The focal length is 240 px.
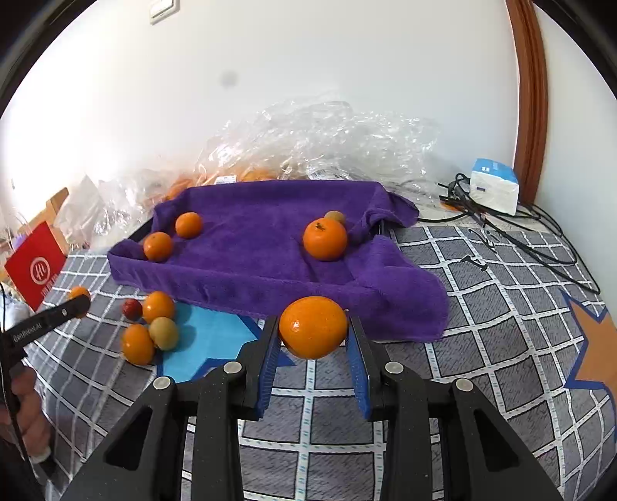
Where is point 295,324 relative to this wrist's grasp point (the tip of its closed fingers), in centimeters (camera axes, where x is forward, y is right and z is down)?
(-2.7, -0.9, -0.9)

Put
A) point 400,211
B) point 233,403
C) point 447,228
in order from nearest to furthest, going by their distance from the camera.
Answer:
point 233,403 → point 447,228 → point 400,211

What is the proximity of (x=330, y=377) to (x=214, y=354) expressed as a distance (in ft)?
0.29

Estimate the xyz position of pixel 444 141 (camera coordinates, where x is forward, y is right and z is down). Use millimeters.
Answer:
(386, 269, -247)

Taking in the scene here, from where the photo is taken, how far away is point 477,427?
1.69 inches

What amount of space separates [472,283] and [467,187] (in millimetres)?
293

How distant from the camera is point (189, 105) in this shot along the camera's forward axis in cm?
38.8

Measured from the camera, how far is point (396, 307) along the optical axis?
0.15m

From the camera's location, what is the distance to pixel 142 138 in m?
0.43

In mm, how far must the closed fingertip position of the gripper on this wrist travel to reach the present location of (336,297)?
32

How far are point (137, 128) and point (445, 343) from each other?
0.73 metres

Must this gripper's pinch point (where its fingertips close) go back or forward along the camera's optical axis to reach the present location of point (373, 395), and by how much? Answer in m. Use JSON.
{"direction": "back", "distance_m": 0.063}

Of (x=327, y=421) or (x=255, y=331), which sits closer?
(x=327, y=421)

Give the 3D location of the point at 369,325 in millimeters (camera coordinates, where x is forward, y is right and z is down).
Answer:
(157, 39, 44)

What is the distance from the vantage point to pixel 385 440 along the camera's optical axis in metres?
0.10

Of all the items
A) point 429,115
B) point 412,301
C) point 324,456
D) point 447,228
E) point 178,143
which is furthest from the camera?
point 178,143

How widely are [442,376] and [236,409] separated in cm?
13.1

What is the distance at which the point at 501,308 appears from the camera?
148 millimetres

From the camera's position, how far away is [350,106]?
376mm

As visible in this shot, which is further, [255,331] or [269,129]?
[269,129]

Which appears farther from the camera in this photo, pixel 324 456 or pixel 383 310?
pixel 383 310

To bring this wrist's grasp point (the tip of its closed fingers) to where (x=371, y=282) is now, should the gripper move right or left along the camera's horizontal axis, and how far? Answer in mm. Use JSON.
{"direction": "right", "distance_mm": 38}

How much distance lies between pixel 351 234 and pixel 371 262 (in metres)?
0.06

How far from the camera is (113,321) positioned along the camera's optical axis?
0.19 m

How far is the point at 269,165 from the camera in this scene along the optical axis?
0.40 meters

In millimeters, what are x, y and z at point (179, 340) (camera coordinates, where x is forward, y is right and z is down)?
(173, -114, 67)
